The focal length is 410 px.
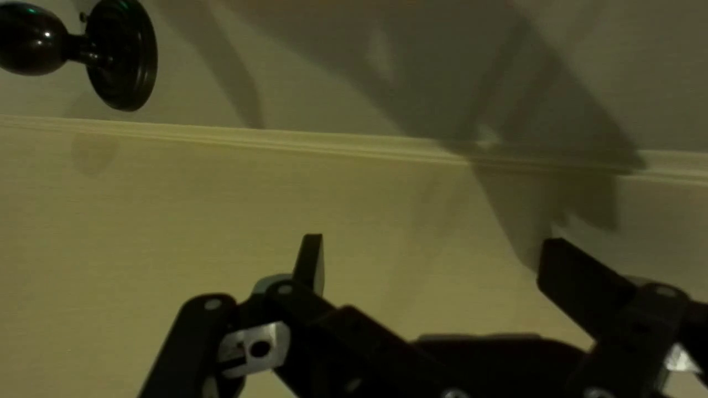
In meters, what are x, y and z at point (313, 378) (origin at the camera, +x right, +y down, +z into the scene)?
(-0.010, 0.044, 0.100)

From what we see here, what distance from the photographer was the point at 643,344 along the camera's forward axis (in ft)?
0.279

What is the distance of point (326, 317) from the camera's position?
0.316 feet

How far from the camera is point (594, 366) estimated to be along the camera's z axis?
7.6cm

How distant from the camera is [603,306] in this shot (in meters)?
0.098

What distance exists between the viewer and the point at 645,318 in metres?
0.094

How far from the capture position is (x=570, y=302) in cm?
13.9

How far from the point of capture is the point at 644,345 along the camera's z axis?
8.5 cm

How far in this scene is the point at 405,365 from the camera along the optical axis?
0.078 m

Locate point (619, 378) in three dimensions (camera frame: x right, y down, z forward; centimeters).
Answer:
(4.7, 3.2, 7.3)

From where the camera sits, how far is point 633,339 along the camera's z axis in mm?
87

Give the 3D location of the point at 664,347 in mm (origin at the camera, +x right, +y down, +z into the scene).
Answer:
(64, 30, 85)
